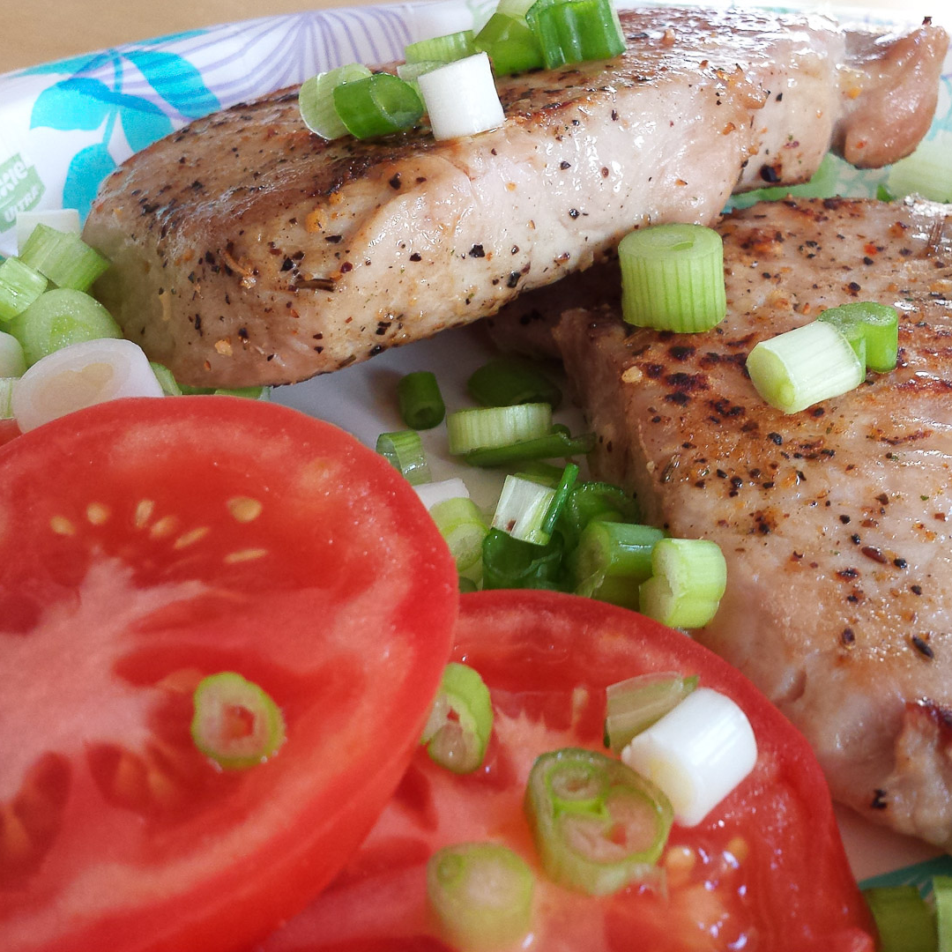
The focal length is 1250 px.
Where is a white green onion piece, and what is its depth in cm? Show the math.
Pixel: (82, 380)
Endpoints: (15, 400), (148, 361)
Apparent span = √((148 − 15)² + (400 − 361)²) = 139 px
Real span ≈ 1.9 cm
Depth = focal length × real span ÷ apparent span = 1250 × 1.9 ÷ 139 = 17.1 cm
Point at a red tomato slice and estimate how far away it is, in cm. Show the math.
Pixel: (554, 709)
Endpoints: (402, 784), (834, 830)
Apparent span = √((834 − 402)² + (830 − 784)²) = 434 px
Real span ≈ 4.5 cm
Depth = focal length × real span ÷ apparent span = 1250 × 4.5 ÷ 434 = 13.0 cm
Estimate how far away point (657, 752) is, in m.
0.126
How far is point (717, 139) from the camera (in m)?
0.206
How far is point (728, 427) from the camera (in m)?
0.176
